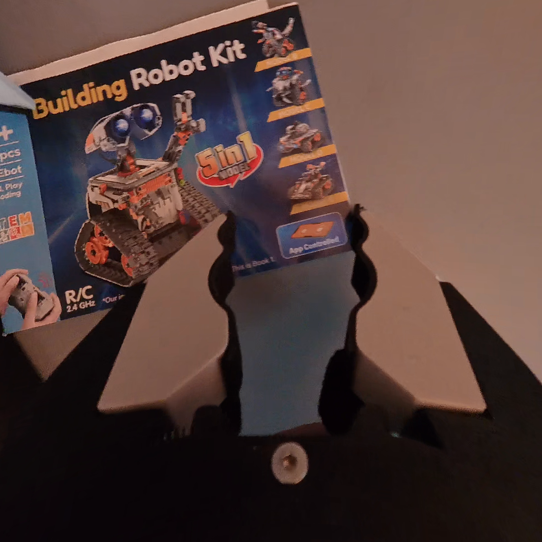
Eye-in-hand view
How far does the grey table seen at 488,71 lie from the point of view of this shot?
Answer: 13.6 centimetres
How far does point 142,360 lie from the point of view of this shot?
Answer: 7.4 centimetres
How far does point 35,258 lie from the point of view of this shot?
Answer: 17.7 centimetres
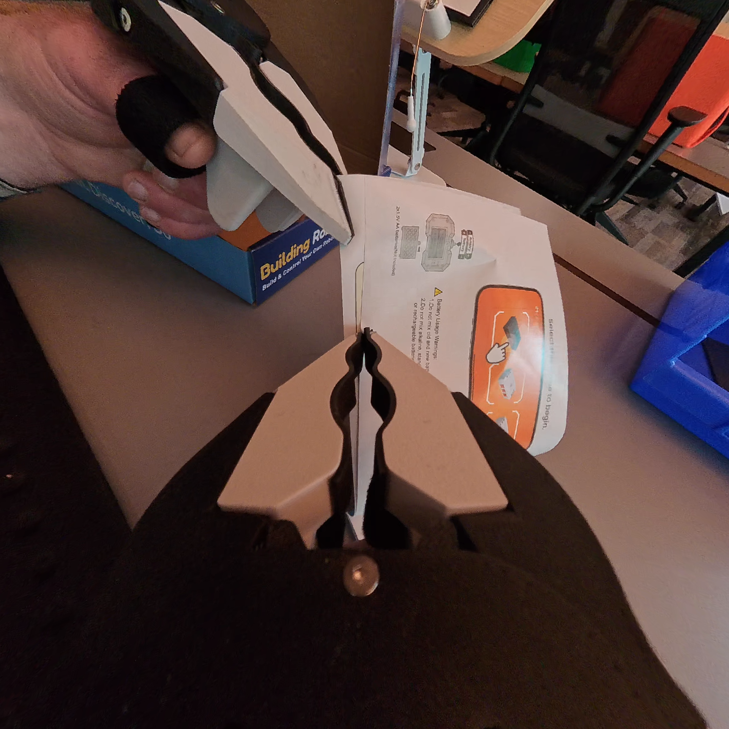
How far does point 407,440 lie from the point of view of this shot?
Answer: 7.9 centimetres
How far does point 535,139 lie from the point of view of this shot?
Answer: 121.6 centimetres
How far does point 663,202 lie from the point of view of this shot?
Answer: 294.1 centimetres
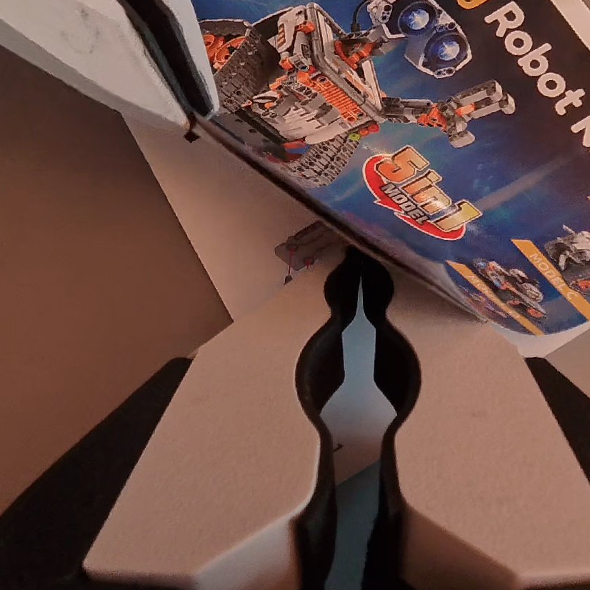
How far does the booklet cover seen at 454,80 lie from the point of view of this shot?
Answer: 16.4 centimetres
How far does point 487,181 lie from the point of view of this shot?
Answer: 15.4 centimetres
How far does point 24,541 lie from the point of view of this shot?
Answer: 7.0 centimetres
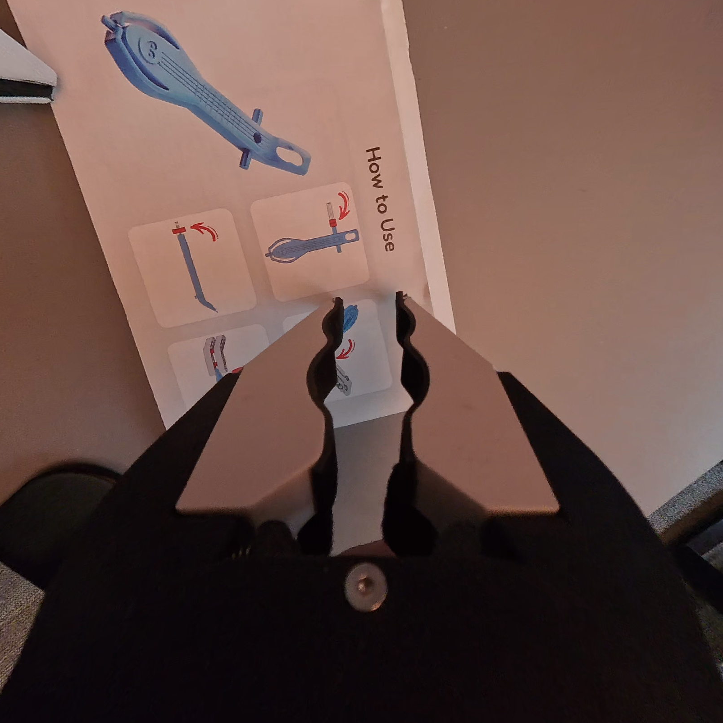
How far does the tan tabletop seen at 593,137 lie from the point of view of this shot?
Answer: 14.4 centimetres
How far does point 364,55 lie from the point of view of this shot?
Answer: 13.0 centimetres
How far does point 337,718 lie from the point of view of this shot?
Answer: 4.2 centimetres
